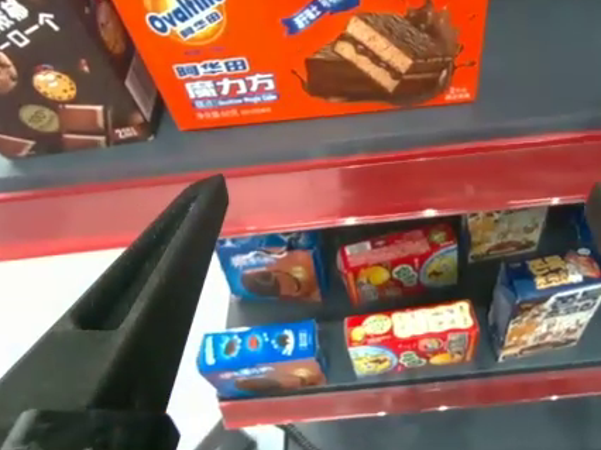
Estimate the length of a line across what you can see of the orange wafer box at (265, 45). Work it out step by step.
True span ≈ 16.4 cm
Endpoints: (137, 45), (481, 45)
Span in pixels = 481 - 137 = 344 px
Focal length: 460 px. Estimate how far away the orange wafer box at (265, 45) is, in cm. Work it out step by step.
Distance from the camera = focal length * true span / span in pixels = 460 * 16.4 / 344 = 21.9 cm
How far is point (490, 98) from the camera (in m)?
0.250
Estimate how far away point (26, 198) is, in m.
0.244
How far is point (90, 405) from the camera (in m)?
0.067
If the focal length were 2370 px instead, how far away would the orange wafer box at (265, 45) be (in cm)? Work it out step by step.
Distance from the camera = focal length * true span / span in pixels = 2370 * 16.4 / 344 = 113.0 cm
